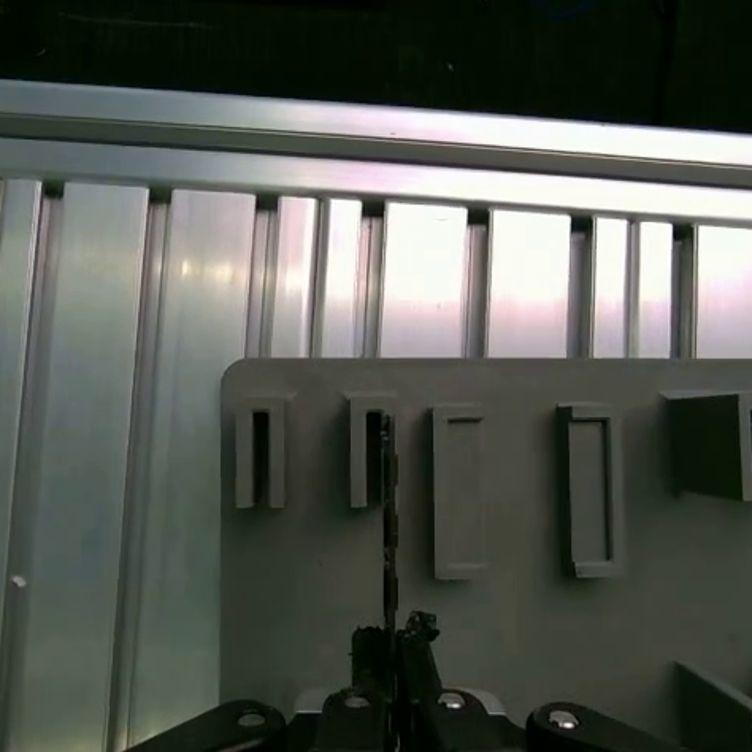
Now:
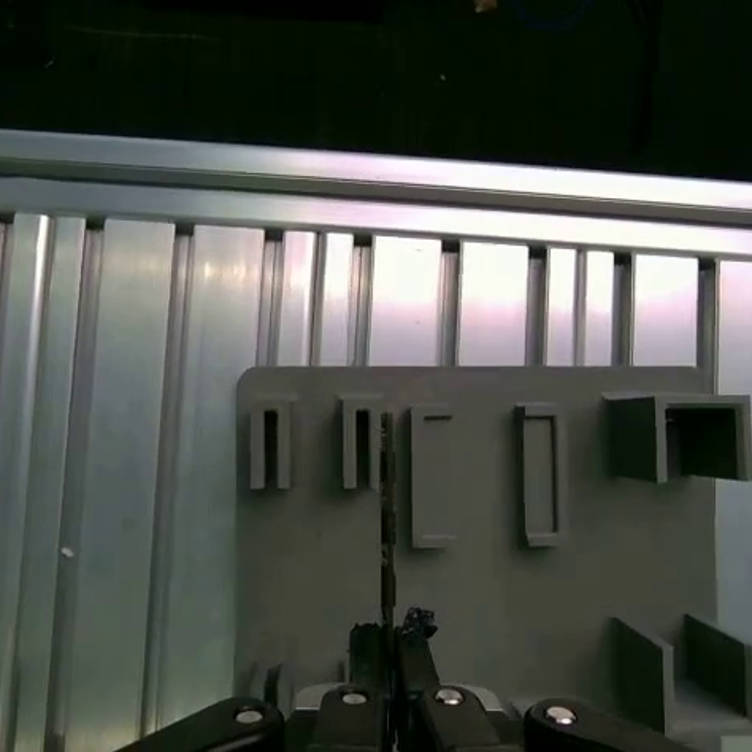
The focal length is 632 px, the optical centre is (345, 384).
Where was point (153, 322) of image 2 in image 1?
[121, 307]
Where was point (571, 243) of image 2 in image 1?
[622, 212]
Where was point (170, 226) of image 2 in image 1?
[143, 191]
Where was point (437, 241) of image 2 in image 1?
[462, 210]
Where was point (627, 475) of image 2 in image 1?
[696, 491]
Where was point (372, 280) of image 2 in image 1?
[383, 256]
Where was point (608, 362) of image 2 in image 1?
[667, 355]
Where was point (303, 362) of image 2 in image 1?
[302, 354]
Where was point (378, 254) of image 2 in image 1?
[391, 225]
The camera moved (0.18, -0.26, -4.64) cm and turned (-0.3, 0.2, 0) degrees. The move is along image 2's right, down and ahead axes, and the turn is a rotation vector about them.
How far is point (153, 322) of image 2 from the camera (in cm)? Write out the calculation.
Match in image 1: (121, 307)
Lens distortion: small
With the camera's turn undone = (121, 307) rotated by (0.3, -0.2, 0) degrees = (118, 304)
Shift in x = 118 − 153 = -35 px
Pixels from centre = 118 − 345 = -227 px
Depth = (focal length × move right − pixels from centre × move ahead) / shift = (632 × 0.18 − (-227) × (-4.64)) / (-35) = (113.76 − 1053.28) / (-35) = -939.52 / (-35) = 26.8 cm
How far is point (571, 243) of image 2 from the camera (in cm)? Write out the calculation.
Match in image 1: (622, 212)
Lens distortion: small
With the camera's turn undone = (622, 212) rotated by (0.3, -0.2, 0) degrees = (620, 209)
Shift in x = 620 − 571 = 49 px
Pixels from centre = 620 − 345 = 275 px
Depth = (focal length × move right − pixels from centre × move ahead) / shift = (632 × 0.18 − 275 × (-4.64)) / 49 = (113.76 − (-1276)) / 49 = 1389.76 / 49 = 28.4 cm
